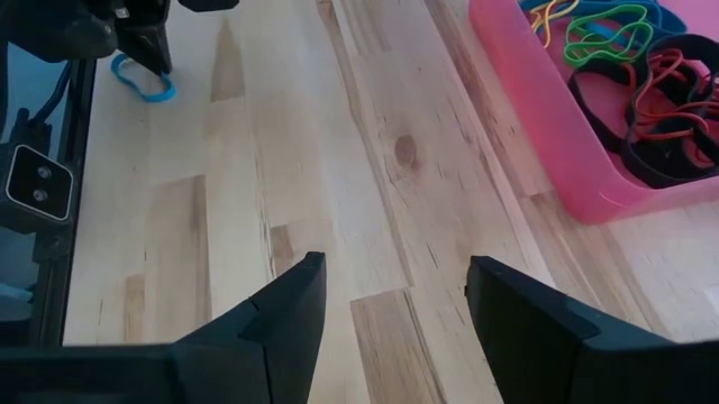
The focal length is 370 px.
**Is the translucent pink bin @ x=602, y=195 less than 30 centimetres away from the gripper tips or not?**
yep

